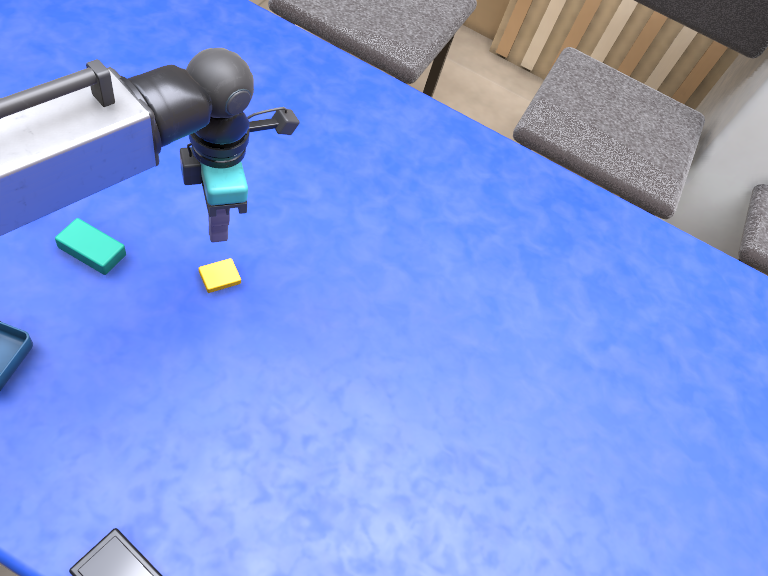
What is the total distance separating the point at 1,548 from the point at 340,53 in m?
1.074

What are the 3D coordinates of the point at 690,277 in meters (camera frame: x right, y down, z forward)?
(0.587, -0.020, 1.260)

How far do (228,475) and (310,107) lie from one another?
2.396ft

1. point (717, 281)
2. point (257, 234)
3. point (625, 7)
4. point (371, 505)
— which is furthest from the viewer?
point (625, 7)

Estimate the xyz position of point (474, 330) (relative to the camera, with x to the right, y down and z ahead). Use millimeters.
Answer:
(150, 70, 1089)

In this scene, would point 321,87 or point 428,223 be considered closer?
point 428,223

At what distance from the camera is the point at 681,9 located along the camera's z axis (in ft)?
5.796

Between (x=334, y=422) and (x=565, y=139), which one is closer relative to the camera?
(x=334, y=422)

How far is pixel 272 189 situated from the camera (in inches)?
45.57

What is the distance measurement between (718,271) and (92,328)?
112.8cm

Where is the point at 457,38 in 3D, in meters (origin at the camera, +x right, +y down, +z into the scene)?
(0.307, -1.041, 2.748)

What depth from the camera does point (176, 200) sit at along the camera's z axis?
3.613 ft

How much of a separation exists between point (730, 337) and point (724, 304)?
0.238ft

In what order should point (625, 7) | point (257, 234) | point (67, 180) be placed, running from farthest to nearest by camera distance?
point (625, 7) → point (257, 234) → point (67, 180)

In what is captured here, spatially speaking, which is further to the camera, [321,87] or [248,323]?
[321,87]

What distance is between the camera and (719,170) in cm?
189.0

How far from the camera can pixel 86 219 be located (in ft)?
3.428

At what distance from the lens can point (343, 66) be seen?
1.372m

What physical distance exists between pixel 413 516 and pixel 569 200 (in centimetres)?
70.9

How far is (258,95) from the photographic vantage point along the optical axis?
1.274 m

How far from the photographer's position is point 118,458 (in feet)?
2.830

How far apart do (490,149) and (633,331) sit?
45.5cm

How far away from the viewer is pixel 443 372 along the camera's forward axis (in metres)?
1.035
